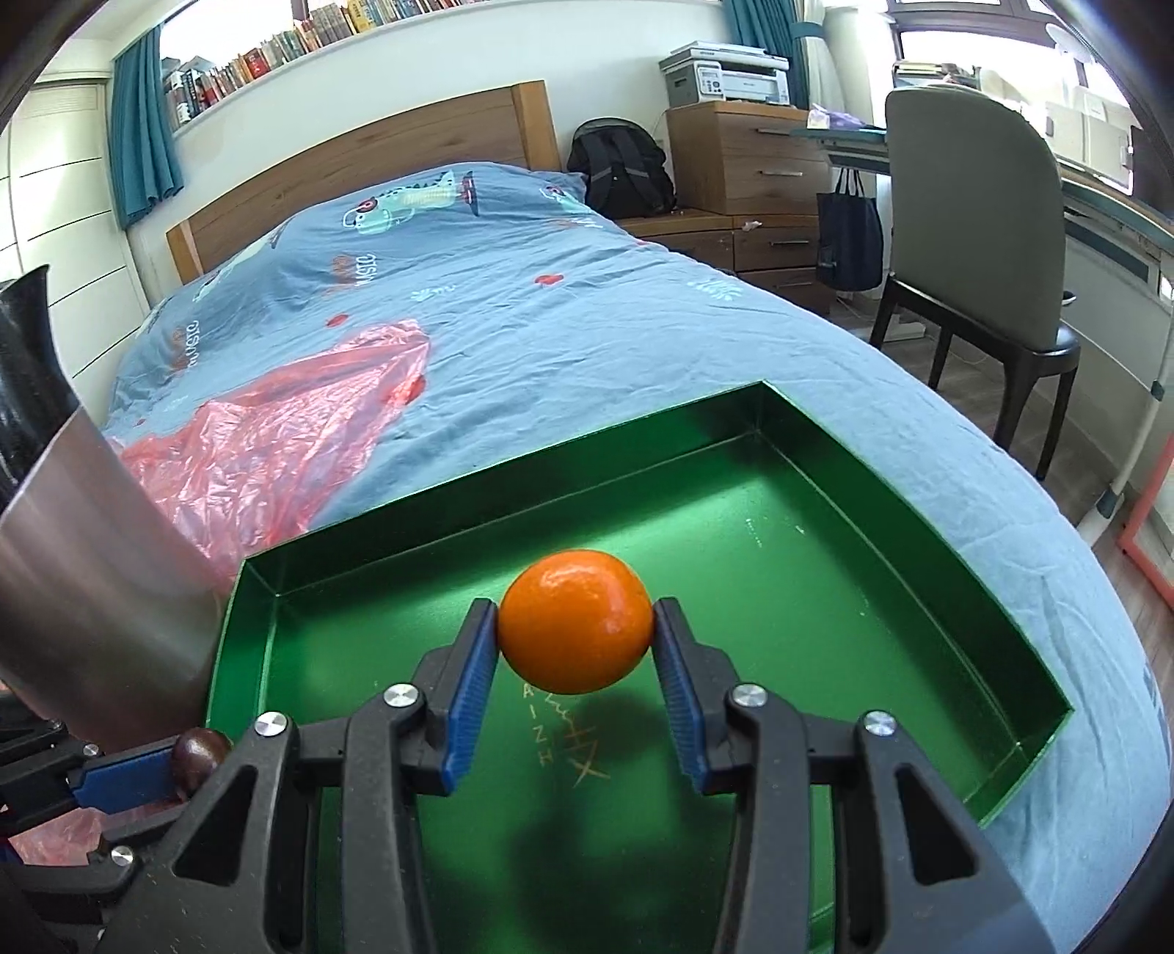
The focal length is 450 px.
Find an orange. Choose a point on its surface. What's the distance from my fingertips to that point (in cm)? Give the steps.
Where the fingertips would meet: at (577, 617), depth ≈ 12.9 cm
Orange: at (577, 614), depth ≈ 10.4 cm
Ahead = object depth - fingertip depth = 10.4 - 12.9 = -2.5 cm
Right of the fingertips ≈ 0.0 cm
Down from the fingertips ≈ -0.8 cm
Total distance = sqrt(ahead^2 + right^2 + down^2) = sqrt((-2.5)^2 + 0.0^2 + (-0.8)^2) = 2.6 cm
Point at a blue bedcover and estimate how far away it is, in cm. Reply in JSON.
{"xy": [564, 326], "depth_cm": 40.6}
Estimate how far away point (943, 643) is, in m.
0.124
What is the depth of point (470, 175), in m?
1.018
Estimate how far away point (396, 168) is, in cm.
118.7
